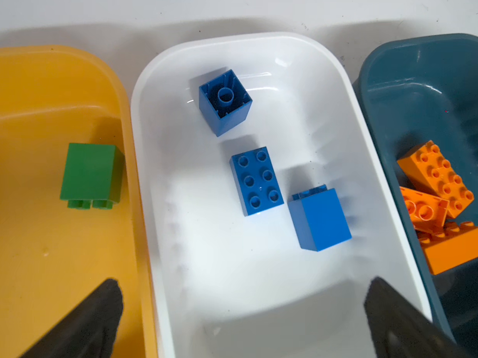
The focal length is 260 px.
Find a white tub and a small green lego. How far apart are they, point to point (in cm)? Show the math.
White tub: at (260, 311), depth ~ 20.7 cm
Small green lego: at (95, 162), depth ~ 18.8 cm
Difference across the image ~ 16.5 cm
Depth difference = 20.7 - 18.8 = 1.9 cm
Total distance = sqrt(difference across the image**2 + depth difference**2) = sqrt(16.5**2 + 1.9**2) = 16.6 cm
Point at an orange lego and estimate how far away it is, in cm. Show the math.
Pixel: (426, 169)
Edge pixels: (423, 191), (452, 169)
Apparent span = sqrt((452 - 423)**2 + (191 - 169)**2) = 36 px
Actual span ~ 3.5 cm
Depth = focal length * actual span / apparent span = 260 * 3.5 / 36 = 25.3 cm
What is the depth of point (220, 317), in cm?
20.2
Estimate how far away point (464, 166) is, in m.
0.272
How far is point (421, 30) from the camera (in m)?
0.321
